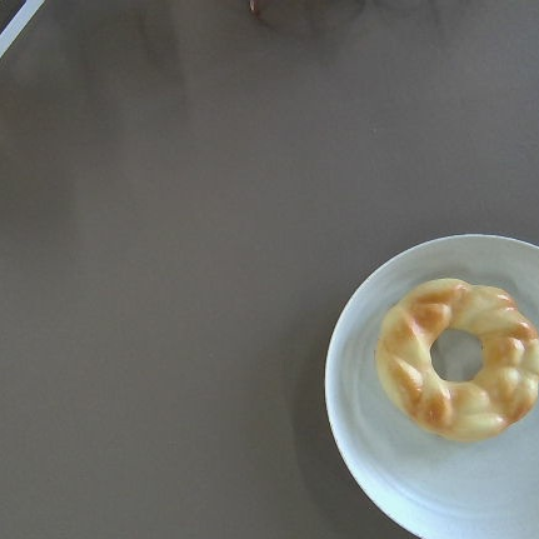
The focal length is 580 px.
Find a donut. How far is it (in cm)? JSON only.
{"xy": [463, 412], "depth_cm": 35.5}
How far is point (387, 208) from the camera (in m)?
0.41
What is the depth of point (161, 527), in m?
0.38
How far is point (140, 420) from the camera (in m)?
0.39
